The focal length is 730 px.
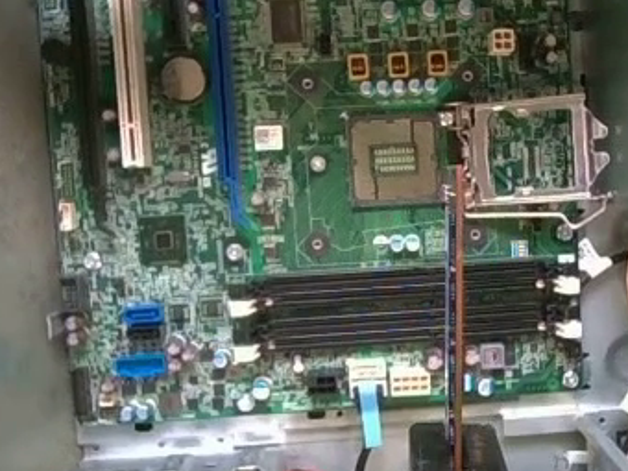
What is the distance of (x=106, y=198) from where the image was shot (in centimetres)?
35.0

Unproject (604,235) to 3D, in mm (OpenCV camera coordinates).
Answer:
(143, 0, 345)

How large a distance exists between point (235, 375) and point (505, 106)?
7.01 inches

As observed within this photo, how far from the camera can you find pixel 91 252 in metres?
0.353

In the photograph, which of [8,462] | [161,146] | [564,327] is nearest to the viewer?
[8,462]

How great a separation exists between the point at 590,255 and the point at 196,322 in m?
0.191

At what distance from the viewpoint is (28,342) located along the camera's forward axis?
327 mm

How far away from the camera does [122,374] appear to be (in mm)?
354

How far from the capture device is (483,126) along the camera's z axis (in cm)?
32.9

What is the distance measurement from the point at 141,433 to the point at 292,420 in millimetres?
75

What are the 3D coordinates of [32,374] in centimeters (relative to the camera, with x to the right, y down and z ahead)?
(-12.0, 5.9, 32.9)

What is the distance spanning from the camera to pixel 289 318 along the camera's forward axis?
346mm

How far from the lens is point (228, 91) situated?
13.19 inches

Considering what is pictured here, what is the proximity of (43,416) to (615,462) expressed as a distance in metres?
0.249

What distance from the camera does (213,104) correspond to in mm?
338

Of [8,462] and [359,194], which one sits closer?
[8,462]

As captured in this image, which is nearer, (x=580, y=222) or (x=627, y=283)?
(x=580, y=222)
